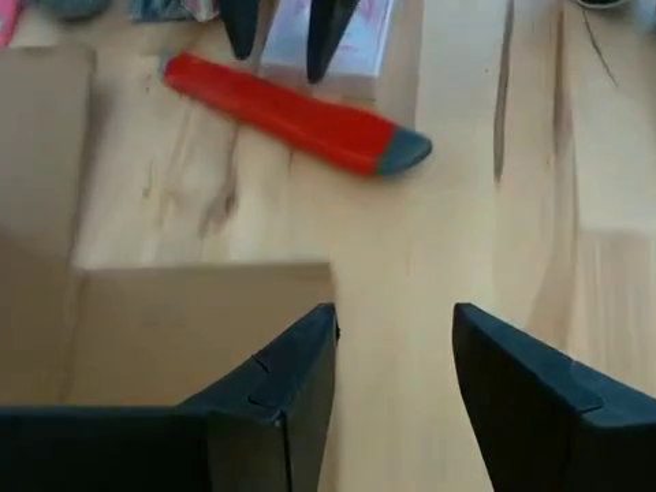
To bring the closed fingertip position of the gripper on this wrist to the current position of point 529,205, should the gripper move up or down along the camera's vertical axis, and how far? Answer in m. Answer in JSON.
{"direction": "up", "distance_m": 0.042}

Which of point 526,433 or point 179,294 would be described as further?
point 179,294

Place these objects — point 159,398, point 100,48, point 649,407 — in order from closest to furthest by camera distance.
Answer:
1. point 649,407
2. point 159,398
3. point 100,48

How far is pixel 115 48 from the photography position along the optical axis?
0.285 meters

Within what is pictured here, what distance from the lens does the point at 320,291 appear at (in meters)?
0.223

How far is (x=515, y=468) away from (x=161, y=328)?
183 mm

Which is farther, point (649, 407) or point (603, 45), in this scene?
point (603, 45)

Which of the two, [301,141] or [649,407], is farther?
[301,141]

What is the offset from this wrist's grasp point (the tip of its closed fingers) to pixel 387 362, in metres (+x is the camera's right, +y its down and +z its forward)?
(0.015, 0.036, 0.100)

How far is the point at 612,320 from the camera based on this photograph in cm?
21.3

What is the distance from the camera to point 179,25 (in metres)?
0.291

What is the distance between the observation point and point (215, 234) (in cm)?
23.6

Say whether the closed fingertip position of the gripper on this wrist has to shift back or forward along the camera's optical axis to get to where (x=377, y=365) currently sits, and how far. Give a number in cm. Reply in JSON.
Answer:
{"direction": "forward", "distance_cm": 10.0}

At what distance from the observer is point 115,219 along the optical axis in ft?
0.792

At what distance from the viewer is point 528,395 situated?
6.9 cm

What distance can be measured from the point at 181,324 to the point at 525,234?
183 millimetres

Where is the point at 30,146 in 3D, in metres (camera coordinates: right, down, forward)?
(-0.170, -0.057, 0.258)

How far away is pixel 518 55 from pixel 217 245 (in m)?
0.219

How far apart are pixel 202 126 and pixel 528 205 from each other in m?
0.190

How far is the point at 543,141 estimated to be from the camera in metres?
0.251

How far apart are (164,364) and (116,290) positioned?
4.7 cm

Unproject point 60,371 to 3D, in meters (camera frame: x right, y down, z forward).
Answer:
(-0.126, 0.059, 0.211)

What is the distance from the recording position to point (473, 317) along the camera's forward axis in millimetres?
95

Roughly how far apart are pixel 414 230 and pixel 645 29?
0.212 meters

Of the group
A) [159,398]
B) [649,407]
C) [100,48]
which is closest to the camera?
[649,407]

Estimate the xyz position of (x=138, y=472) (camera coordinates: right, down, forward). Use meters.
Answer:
(-0.016, 0.019, 0.036)

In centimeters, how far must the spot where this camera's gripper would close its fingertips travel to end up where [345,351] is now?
10.8
